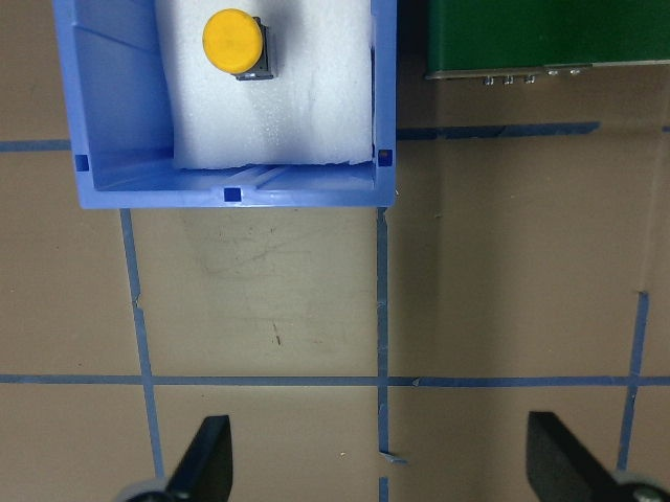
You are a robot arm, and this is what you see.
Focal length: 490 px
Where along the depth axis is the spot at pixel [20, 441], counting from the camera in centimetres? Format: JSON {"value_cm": 52.2}
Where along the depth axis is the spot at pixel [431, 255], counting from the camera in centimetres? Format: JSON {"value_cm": 44.5}
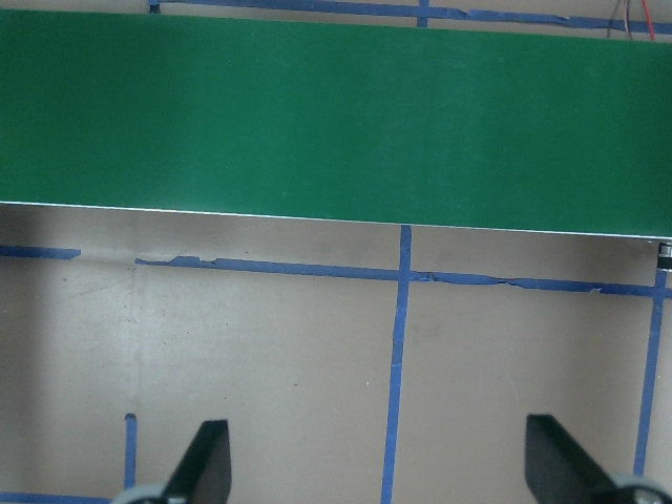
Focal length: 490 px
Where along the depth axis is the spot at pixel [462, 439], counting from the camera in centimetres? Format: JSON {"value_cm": 46.4}
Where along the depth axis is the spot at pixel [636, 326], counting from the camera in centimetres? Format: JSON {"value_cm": 45.3}
